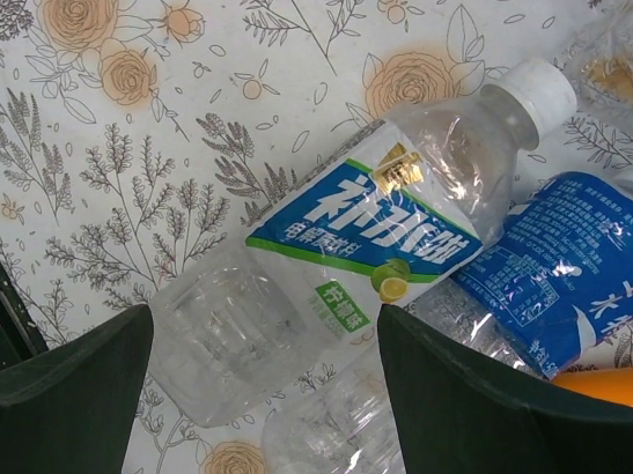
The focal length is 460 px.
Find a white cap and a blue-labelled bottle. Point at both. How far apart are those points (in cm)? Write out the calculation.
White cap: at (541, 89), depth ~ 16.6 cm
Blue-labelled bottle: at (558, 264), depth ~ 16.2 cm
Difference in the image plane ~ 6.5 cm
Depth difference = 16.6 - 16.2 = 0.4 cm
Distance = sqrt(difference in the image plane**2 + depth difference**2) = sqrt(6.5**2 + 0.4**2) = 6.5 cm
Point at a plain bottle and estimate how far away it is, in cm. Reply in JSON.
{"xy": [344, 443], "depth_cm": 24.4}
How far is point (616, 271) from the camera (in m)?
0.161
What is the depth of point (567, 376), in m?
0.213
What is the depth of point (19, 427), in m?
0.071
